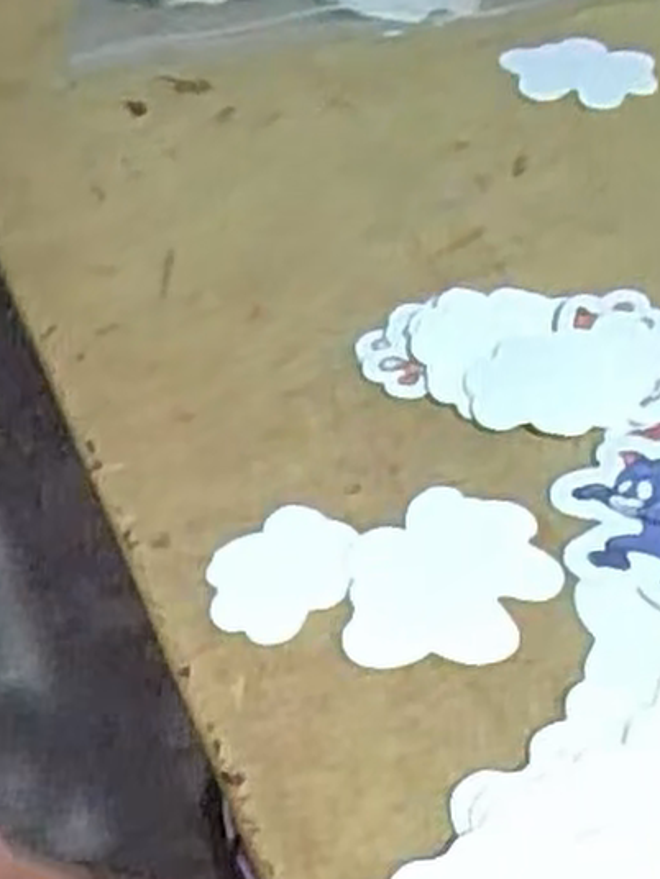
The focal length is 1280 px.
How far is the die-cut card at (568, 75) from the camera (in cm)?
52.4
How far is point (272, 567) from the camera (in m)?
0.341
